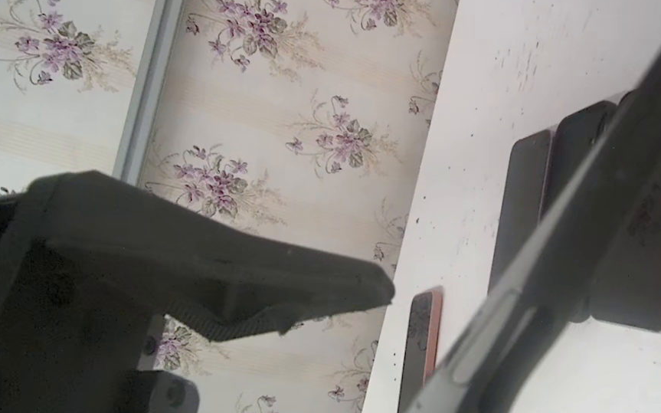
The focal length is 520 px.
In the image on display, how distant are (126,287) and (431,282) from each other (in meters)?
0.506

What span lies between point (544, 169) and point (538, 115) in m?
0.073

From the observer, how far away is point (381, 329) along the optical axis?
767 mm

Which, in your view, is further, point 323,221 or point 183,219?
point 323,221

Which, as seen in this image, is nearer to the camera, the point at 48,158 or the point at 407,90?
the point at 48,158

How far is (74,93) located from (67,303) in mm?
703

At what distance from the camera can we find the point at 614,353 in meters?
0.289

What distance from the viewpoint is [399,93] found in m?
0.837

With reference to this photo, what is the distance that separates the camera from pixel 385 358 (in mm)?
717

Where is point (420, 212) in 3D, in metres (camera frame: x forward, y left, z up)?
(0.726, -0.134, -0.009)

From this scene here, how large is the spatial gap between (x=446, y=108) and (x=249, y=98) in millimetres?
292

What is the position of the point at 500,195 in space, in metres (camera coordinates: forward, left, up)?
(0.491, -0.172, 0.010)

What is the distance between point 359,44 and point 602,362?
2.087ft

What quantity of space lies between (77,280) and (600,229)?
0.420 ft

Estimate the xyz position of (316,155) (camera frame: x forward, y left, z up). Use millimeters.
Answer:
(821, 11, 72)

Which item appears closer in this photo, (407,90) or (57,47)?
(57,47)

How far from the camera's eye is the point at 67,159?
77.5 cm

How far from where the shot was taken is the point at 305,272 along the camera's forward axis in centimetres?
12.3

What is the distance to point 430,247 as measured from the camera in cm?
65.0

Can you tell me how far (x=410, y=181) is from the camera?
2.756 ft

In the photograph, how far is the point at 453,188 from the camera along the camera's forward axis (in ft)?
2.044
